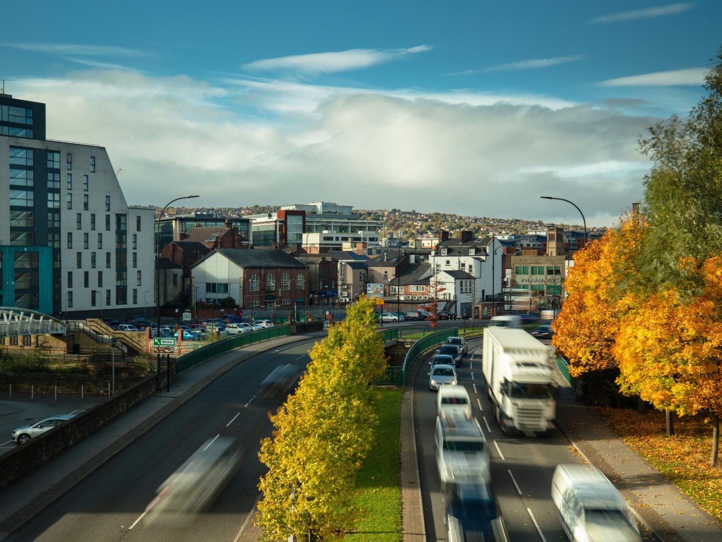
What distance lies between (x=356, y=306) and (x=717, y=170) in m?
20.3

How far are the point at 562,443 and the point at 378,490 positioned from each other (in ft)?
34.9

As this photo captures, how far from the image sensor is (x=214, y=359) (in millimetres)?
50798

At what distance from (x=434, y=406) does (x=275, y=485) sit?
2231 cm

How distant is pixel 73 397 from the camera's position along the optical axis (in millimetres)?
44750

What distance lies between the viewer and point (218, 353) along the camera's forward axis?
5270cm

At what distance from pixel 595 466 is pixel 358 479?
9.33m

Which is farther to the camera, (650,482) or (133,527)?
(650,482)

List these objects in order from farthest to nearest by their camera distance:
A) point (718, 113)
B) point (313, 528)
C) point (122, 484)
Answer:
point (718, 113) > point (122, 484) > point (313, 528)

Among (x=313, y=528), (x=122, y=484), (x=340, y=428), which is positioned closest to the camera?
(x=313, y=528)

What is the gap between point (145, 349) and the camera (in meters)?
60.2

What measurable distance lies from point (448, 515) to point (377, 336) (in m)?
18.2

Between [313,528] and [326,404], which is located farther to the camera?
[326,404]

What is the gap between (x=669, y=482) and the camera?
80.9ft

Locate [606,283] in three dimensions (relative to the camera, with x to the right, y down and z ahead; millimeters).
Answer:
(12300, 644, 33796)

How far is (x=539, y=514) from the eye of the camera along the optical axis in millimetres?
21291

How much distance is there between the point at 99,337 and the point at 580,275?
42918mm

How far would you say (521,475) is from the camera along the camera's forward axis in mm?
25194

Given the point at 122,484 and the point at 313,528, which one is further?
the point at 122,484

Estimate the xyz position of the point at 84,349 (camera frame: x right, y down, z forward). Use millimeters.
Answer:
(-25064, 7071, 59819)

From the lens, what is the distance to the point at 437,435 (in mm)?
27300

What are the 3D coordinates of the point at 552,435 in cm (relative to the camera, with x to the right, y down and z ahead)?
(882, 759, 3101)

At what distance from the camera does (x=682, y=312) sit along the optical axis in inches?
1005
